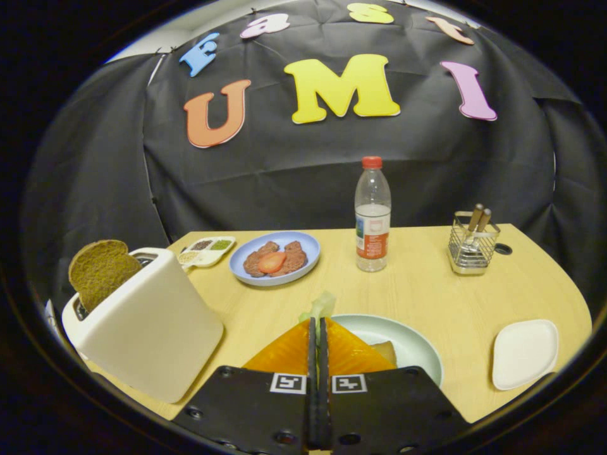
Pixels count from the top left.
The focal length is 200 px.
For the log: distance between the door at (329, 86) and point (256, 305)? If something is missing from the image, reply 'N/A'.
N/A
Give a pixel on the counter, and its distance along the optical axis in cm. If something is missing from the image, reply 'N/A'.
(434, 297), 26.2 cm
